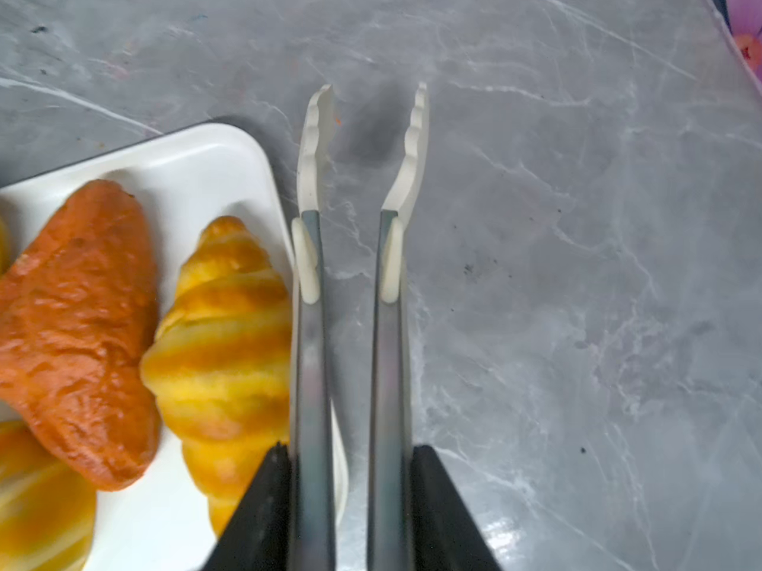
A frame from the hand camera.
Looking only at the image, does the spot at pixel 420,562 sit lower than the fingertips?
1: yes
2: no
1

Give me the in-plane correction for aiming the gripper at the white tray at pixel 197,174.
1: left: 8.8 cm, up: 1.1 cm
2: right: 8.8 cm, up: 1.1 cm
1

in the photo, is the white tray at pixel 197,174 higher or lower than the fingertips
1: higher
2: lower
1

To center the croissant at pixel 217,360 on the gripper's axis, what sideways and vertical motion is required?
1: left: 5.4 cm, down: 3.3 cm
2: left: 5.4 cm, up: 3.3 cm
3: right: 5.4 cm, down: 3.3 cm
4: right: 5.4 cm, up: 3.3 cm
1

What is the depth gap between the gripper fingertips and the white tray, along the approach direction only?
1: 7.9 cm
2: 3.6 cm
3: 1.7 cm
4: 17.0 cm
4

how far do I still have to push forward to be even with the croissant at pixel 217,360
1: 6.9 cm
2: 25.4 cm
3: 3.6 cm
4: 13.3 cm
1

